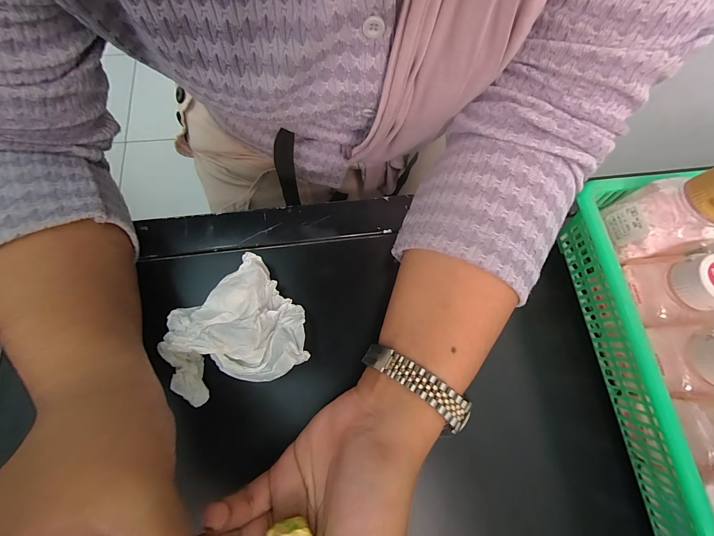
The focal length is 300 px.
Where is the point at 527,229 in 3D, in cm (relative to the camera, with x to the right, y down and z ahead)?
(9.9, -2.2, 17.4)

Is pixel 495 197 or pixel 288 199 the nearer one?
pixel 495 197

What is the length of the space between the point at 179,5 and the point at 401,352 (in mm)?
202

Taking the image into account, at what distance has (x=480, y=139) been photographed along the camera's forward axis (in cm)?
19.7

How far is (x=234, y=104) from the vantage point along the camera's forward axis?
193 millimetres

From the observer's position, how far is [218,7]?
140mm

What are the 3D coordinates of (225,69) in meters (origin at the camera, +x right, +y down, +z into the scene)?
(-0.073, -0.109, 0.165)

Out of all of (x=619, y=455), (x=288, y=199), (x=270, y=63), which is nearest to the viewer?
(x=270, y=63)

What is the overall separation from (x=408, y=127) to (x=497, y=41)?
0.075 meters

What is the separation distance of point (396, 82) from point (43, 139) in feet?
0.736

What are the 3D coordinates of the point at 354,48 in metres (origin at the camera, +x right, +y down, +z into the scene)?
(-0.002, -0.120, 0.164)

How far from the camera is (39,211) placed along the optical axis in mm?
168

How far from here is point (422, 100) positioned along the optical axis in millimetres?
193

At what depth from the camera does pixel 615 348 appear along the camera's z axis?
196 millimetres

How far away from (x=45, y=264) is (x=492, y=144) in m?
0.264

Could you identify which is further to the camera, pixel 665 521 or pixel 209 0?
pixel 665 521

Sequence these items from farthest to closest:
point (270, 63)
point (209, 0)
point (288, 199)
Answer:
1. point (288, 199)
2. point (270, 63)
3. point (209, 0)

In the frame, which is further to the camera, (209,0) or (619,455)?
(619,455)

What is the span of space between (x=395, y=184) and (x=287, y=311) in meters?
0.227

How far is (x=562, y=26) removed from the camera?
154 mm

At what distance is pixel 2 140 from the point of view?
181 millimetres

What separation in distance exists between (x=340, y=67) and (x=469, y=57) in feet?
0.234

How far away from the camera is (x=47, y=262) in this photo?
0.527 ft
